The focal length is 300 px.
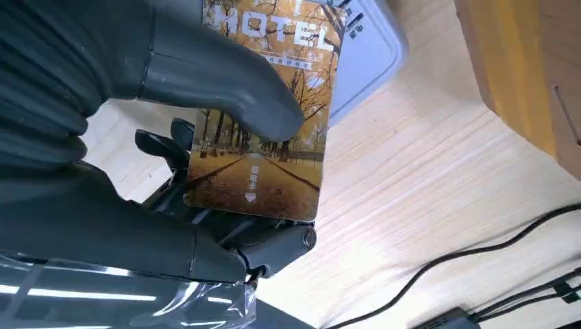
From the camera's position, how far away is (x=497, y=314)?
30.1 cm

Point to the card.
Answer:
(274, 179)
